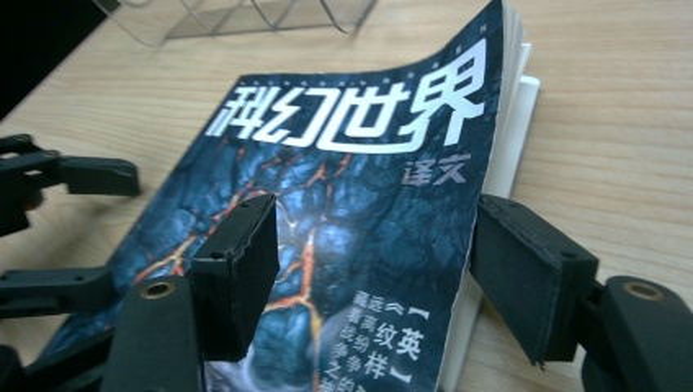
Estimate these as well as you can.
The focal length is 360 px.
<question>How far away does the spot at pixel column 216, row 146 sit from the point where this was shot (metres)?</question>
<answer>Somewhere near 0.208 m.</answer>
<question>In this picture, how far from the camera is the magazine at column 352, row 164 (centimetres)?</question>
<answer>15.8 cm, roughly.</answer>
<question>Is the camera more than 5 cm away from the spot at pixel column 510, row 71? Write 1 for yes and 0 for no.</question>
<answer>1</answer>
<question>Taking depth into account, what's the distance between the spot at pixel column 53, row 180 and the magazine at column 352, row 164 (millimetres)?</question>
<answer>That's roughly 182 mm.</answer>
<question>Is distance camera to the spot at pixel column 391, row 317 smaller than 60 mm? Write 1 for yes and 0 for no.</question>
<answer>0</answer>
